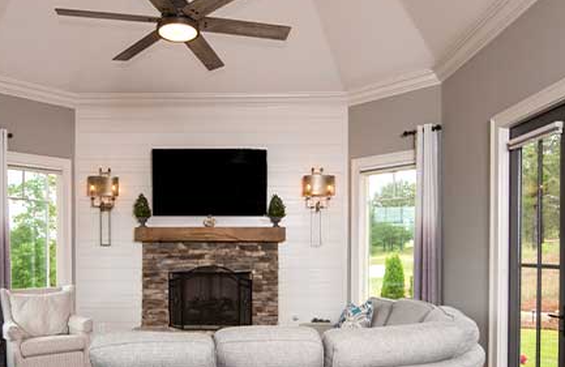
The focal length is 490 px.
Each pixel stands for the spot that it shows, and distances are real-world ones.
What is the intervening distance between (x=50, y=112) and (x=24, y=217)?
1.35m

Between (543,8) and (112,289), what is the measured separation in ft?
18.3

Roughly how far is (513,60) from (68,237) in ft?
17.6

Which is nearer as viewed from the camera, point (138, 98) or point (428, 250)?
point (428, 250)

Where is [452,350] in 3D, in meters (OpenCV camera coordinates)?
(0.95, 0.94, 2.73)

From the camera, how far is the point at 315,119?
6.45m

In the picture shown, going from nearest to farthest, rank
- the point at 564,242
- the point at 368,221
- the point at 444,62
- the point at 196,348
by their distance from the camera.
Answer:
the point at 196,348, the point at 564,242, the point at 444,62, the point at 368,221

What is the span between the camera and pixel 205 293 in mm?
6400

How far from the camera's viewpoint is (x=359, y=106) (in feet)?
20.5

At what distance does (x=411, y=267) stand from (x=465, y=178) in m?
1.47

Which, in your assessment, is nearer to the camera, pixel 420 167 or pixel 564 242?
pixel 564 242

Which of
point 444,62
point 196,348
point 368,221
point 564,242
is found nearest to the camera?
point 196,348

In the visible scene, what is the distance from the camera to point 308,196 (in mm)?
6279

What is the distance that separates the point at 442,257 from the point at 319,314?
1.91 metres

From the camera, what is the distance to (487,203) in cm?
435

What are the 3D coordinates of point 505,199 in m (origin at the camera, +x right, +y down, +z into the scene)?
(1.87, 0.14, 4.15)

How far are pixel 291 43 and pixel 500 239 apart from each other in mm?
3315

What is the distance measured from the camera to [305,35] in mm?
5925

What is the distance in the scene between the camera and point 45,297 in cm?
509

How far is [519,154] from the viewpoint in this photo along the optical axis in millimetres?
4051

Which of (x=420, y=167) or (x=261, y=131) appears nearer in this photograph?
(x=420, y=167)

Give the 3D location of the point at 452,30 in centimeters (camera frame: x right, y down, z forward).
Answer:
(158, -141, 468)

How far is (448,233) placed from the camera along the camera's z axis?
5044 millimetres
